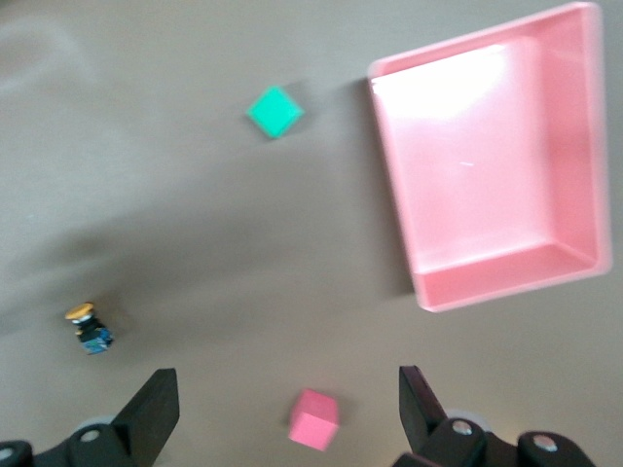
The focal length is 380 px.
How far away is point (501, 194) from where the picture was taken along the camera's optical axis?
55.3 centimetres

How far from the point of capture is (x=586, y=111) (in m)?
0.439

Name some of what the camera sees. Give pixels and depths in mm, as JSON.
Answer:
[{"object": "tray", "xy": [487, 282], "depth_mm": 522}]

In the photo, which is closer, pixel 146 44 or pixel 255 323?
pixel 146 44

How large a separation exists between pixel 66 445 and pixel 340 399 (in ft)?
2.030

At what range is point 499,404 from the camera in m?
0.660

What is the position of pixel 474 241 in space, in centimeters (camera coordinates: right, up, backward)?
(24.6, -1.0, -57.5)

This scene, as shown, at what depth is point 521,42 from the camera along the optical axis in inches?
19.37

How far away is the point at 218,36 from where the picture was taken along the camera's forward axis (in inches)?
19.66

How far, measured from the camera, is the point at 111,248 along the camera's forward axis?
589mm

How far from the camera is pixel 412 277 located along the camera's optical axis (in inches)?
23.37

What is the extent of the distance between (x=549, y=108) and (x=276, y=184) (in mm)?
384

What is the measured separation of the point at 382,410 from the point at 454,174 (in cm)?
42.6

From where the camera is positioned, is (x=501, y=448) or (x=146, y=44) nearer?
(x=501, y=448)

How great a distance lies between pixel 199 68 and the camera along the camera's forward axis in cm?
51.2

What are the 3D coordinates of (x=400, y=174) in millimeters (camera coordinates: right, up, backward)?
(126, 88, -548)

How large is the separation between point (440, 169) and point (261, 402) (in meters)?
0.495

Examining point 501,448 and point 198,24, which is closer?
point 501,448
